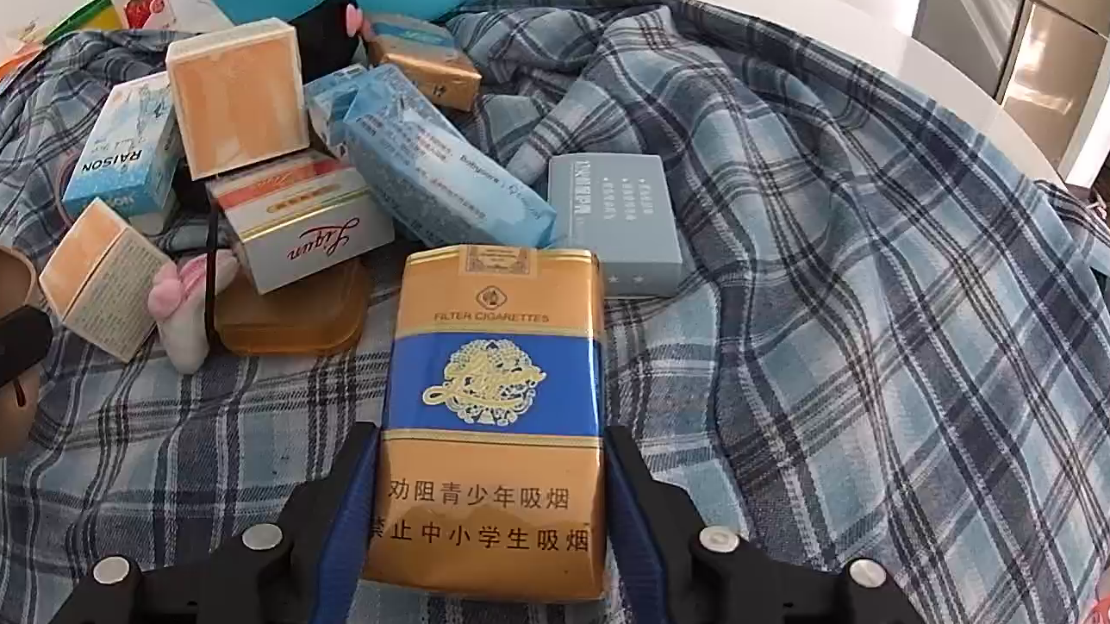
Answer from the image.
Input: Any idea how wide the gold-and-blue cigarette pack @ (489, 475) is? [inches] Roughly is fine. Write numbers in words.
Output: Two inches
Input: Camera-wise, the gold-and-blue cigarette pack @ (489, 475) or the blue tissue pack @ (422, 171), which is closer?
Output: The gold-and-blue cigarette pack
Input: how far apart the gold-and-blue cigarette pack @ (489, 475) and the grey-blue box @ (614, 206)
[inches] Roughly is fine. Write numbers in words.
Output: Five inches
